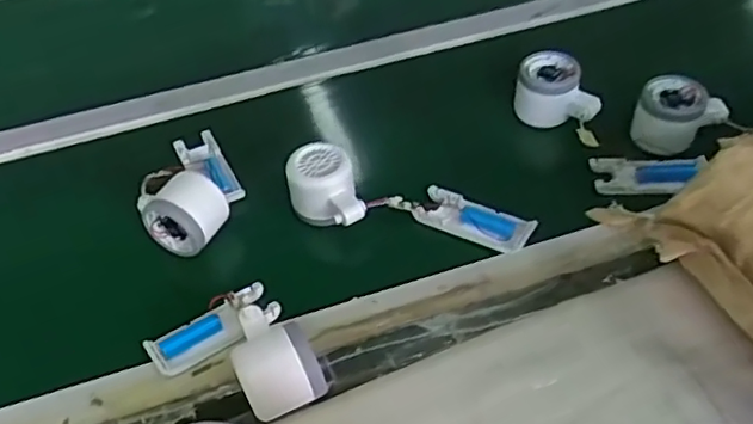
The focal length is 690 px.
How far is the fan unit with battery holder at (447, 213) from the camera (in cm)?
60.5
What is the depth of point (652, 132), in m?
0.606
